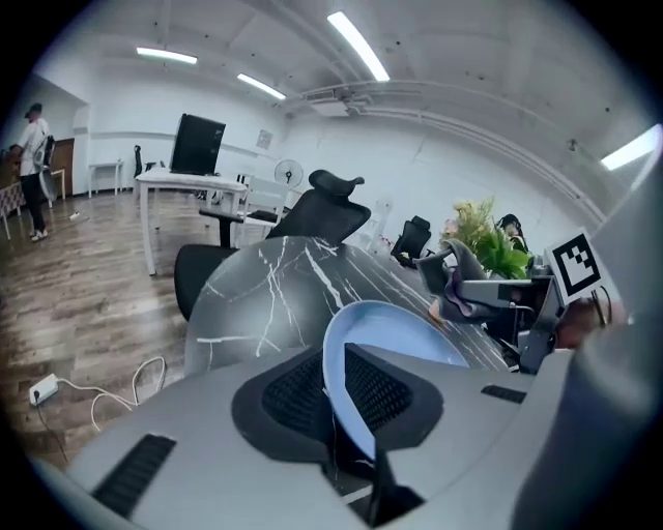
Let me know the depth of point (269, 145). Round it.
=> 13 ft
At what distance from the camera does point (253, 146) appear? Round it.
=> 12 ft
Is the plate located at (398, 336) further away from the camera than point (271, 210)? Return a boolean.
=> false
